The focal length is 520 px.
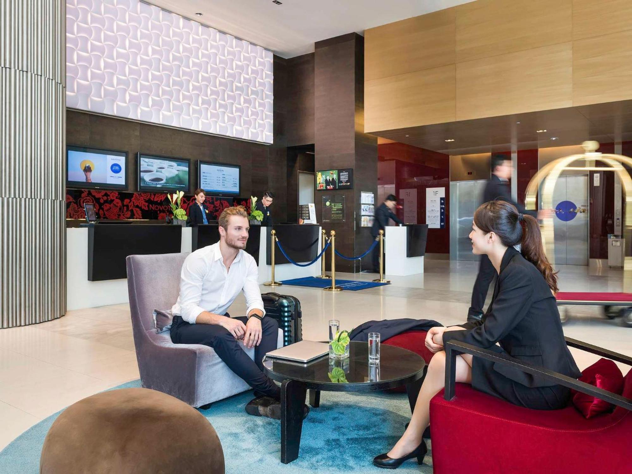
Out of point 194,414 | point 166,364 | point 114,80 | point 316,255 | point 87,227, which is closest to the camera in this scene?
point 194,414

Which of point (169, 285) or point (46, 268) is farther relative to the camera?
point (46, 268)

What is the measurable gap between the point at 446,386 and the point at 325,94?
9.63 m

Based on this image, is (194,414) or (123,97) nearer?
(194,414)

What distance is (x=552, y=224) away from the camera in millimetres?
12312

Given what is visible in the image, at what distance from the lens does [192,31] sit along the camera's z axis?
386 inches

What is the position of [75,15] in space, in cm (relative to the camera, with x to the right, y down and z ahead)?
(-371, -341, 799)

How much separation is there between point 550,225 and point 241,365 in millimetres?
11111

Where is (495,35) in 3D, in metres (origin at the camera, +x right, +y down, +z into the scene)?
(2.96, -3.31, 8.49)

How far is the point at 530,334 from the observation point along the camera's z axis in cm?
203

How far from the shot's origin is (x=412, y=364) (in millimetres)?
2457

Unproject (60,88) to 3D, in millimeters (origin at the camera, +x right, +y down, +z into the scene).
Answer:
(-2872, -1675, 5812)

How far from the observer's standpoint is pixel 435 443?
203 centimetres

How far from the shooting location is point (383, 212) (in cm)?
995

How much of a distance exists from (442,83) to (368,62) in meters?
1.71

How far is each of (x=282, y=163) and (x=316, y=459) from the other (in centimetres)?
999

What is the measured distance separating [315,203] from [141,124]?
391 cm

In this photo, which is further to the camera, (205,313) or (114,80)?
(114,80)

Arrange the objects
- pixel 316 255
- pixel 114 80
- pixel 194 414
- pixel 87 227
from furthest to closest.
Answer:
pixel 316 255 > pixel 114 80 > pixel 87 227 > pixel 194 414

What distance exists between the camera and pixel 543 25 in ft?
26.3

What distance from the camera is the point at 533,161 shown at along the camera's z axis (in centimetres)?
1270

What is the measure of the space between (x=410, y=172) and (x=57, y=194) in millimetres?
10475

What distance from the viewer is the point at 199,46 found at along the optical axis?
9953 mm
